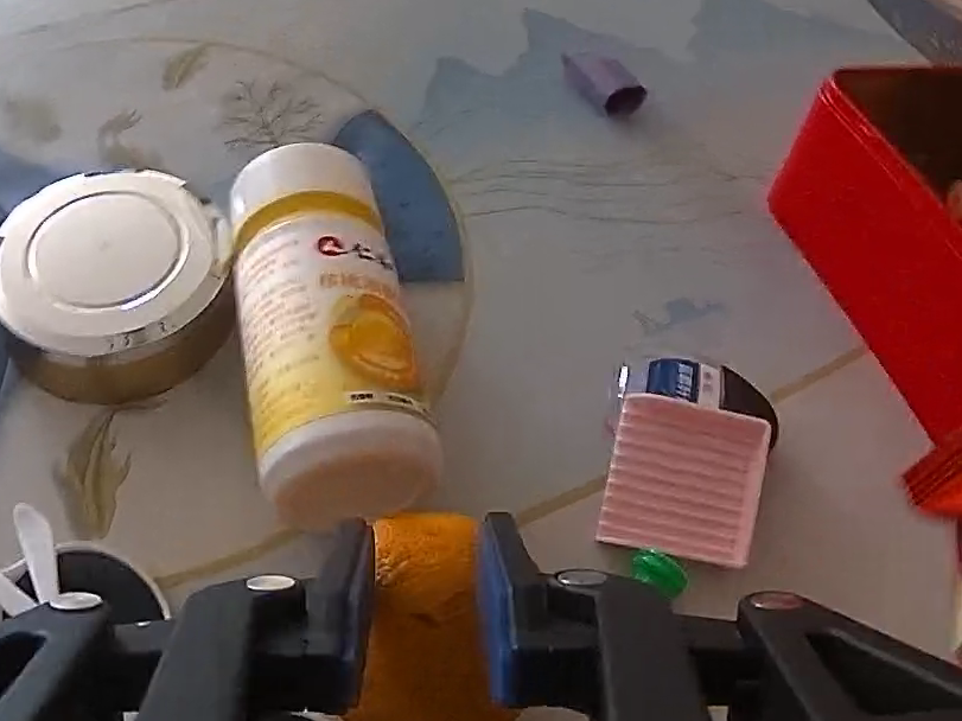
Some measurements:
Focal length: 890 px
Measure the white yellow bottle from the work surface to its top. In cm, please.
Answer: 4.3 cm
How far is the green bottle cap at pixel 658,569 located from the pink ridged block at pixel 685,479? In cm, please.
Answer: 2.6 cm
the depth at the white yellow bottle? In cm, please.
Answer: 19.6 cm
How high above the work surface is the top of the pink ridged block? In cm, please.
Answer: 2.1 cm
